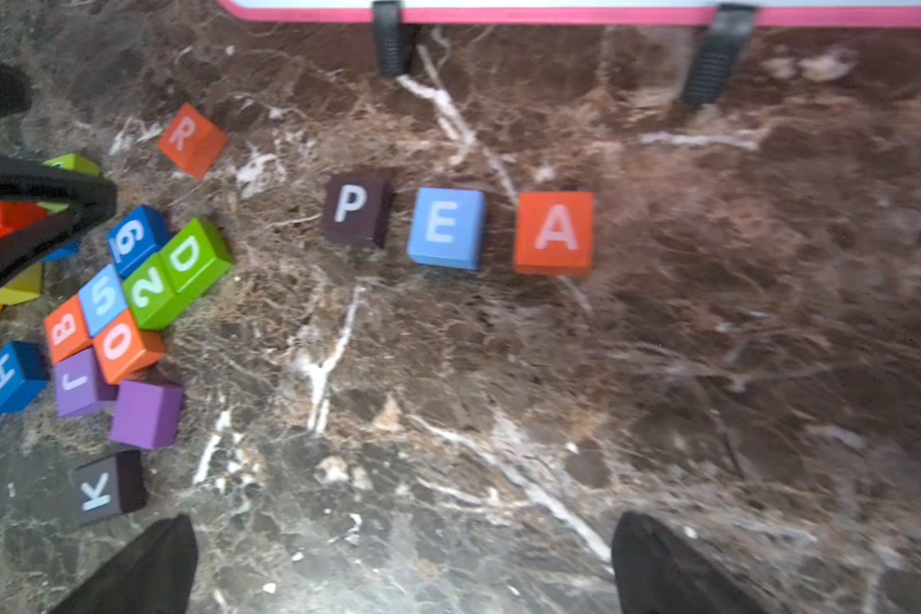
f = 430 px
> Is a right pan the correct fix for the purple block at (147, 409) being off-centre?
No
> With only leftward moves allowed in the camera's view, which of the cube at (358, 194) or the purple block at (147, 409) should be moved to close the gap between them?
The cube
> If paint floods the photo upward from the bottom, does the cube at (358, 194) stay clear of it longer than the purple block at (147, 409)?
Yes
